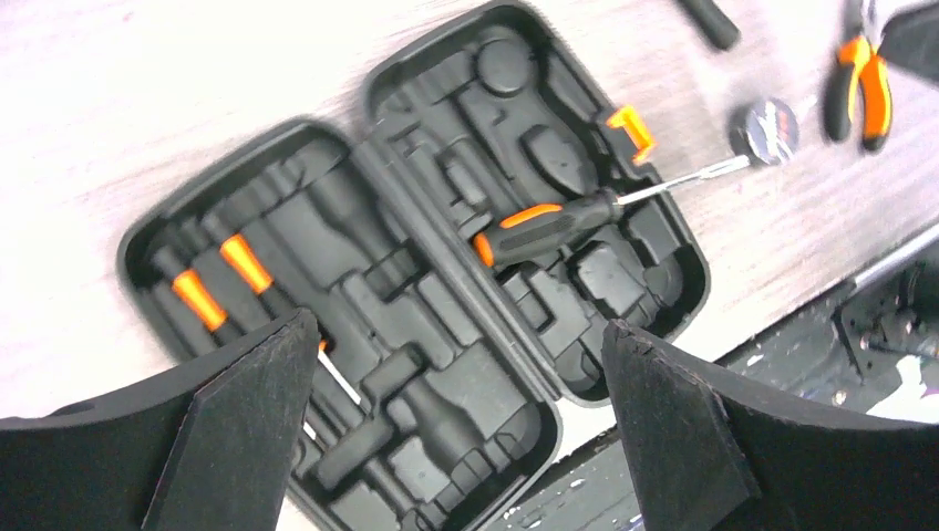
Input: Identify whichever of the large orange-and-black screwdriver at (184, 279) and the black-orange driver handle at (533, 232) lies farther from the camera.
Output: the black-orange driver handle
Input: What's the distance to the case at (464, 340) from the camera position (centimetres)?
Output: I'd estimate 28.9 cm.
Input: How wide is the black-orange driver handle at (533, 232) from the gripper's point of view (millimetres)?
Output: I'd say 31 mm.
